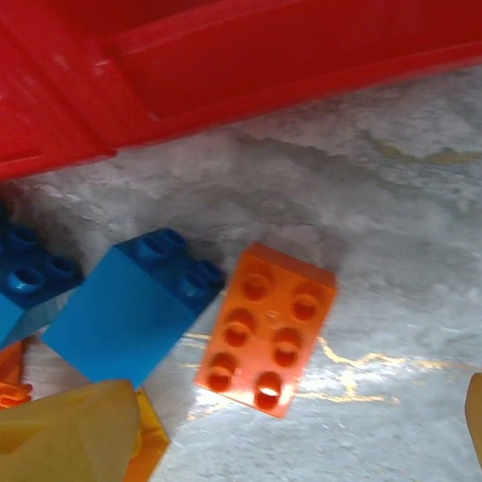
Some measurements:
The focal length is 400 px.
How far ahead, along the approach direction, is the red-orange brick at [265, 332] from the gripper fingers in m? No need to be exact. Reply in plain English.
The approach depth from the fingertips to the red-orange brick at [265, 332] is about 0.03 metres.
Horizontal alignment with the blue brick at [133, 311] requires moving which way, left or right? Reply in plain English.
The side of the gripper that the blue brick at [133, 311] is on is the left.
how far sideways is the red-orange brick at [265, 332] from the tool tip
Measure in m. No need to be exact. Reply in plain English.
In the left-right direction, the red-orange brick at [265, 332] is displaced from the claw by 0.01 metres to the left.
